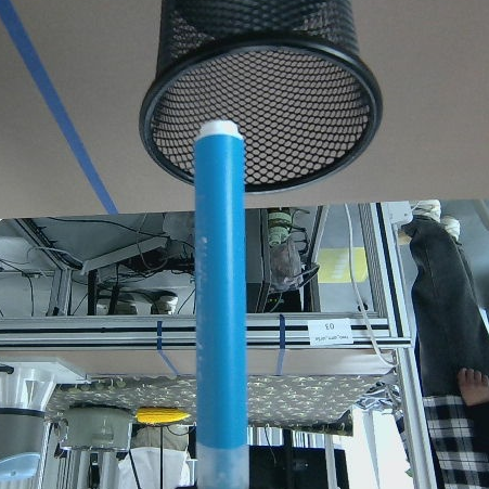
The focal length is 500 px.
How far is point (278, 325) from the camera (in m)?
1.01
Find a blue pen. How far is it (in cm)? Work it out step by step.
Position in the image: (220, 309)
Edges: (196, 312), (245, 312)
Apparent size = 245 − 196 = 49 px
True size ≈ 1.4 cm
Depth = focal length × true size ÷ apparent size = 500 × 1.4 ÷ 49 = 14.3 cm
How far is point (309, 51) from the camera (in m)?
0.16
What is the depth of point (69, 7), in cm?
25.6
